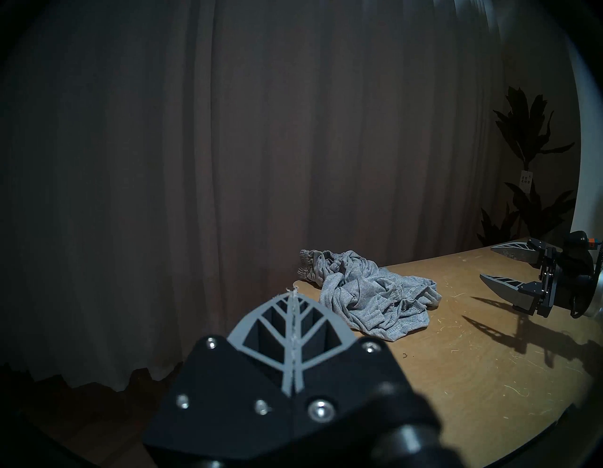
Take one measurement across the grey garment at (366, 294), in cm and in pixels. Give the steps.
Physical size ~ 23.1 cm
Opposite edges: (298, 270), (428, 317)
Apparent size = sqrt((428 - 298)**2 + (317 - 270)**2) = 138 px
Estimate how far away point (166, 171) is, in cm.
74.4
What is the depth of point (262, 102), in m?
0.82
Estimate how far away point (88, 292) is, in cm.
73.6
